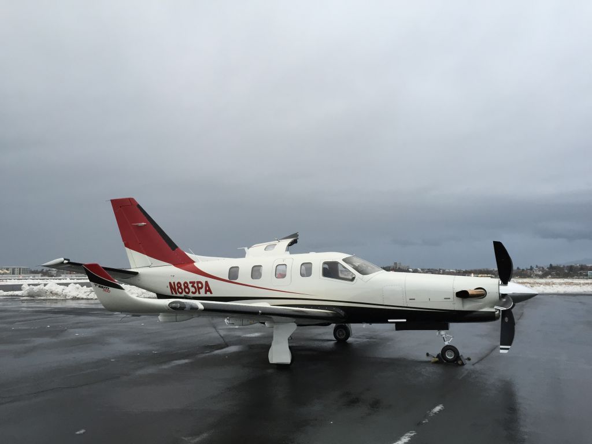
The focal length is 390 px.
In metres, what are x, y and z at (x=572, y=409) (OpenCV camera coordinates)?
(4.35, 2.94, 6.20)

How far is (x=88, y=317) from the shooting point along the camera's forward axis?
18.4 meters

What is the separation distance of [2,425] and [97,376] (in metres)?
2.69

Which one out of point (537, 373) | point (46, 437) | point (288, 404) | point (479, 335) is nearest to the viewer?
point (46, 437)

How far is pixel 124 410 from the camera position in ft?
20.9

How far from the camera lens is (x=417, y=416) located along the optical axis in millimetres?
5906

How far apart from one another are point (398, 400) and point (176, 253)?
27.4ft

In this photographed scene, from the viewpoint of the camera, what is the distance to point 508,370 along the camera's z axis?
864cm

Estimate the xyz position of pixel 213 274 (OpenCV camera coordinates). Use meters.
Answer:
(-2.41, 1.53, 11.53)

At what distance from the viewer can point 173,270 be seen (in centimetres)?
1216

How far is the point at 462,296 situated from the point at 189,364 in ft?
21.7

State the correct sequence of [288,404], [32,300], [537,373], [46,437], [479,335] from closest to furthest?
[46,437]
[288,404]
[537,373]
[479,335]
[32,300]

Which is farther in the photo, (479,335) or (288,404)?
(479,335)

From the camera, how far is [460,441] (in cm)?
501

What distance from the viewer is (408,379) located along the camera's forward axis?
26.1 ft

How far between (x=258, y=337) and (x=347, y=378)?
5.67 meters

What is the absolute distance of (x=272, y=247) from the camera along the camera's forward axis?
12.7 meters

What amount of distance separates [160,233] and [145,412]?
7459mm

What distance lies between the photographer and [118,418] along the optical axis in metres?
5.96

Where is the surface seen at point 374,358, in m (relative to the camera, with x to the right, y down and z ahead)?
(1.99, 3.46, 10.02)

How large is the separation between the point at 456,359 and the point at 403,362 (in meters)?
1.21

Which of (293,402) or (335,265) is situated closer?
(293,402)

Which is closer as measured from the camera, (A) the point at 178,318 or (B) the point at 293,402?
(B) the point at 293,402
